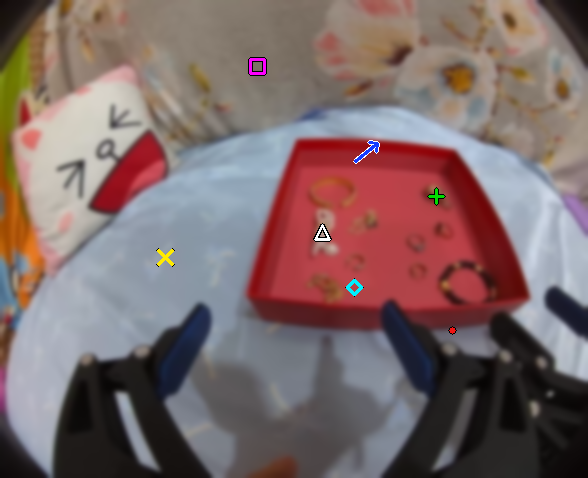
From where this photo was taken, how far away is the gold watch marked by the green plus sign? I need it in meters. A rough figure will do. 0.24 m
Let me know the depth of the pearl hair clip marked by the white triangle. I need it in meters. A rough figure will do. 0.22 m
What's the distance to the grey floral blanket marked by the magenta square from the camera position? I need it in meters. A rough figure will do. 0.31 m
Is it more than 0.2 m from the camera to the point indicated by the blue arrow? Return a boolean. true
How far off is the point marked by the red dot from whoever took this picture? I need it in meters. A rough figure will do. 0.15 m
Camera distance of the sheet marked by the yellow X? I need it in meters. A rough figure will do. 0.25 m
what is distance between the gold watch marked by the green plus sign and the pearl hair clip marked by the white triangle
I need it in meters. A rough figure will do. 0.16 m
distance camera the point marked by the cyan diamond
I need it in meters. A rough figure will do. 0.20 m
